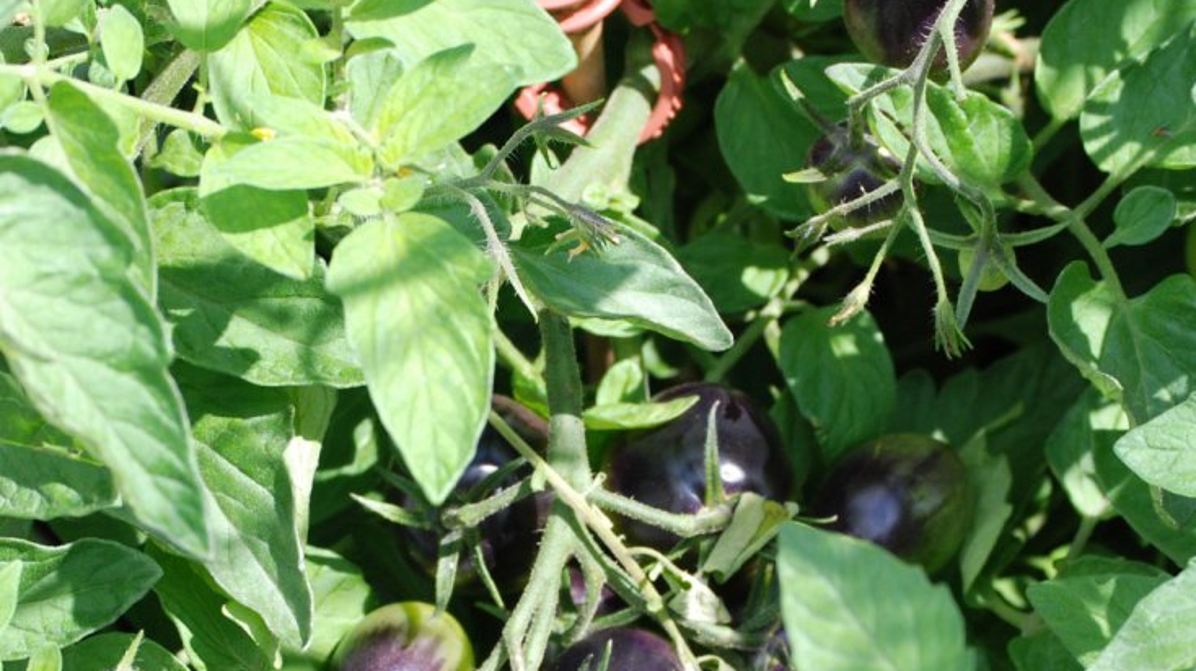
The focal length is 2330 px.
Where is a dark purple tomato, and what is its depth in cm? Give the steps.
Location: (499, 526)
Edge pixels: (466, 585), (523, 406)
Span in the image = √((523 − 466)² + (585 − 406)²) = 188 px
Physical span ≈ 4.6 cm
Distance from the camera = focal length × physical span / span in the image = 2330 × 4.6 / 188 = 57.0 cm
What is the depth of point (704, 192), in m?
0.685
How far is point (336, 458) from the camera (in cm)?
60.5
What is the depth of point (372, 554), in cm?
61.5
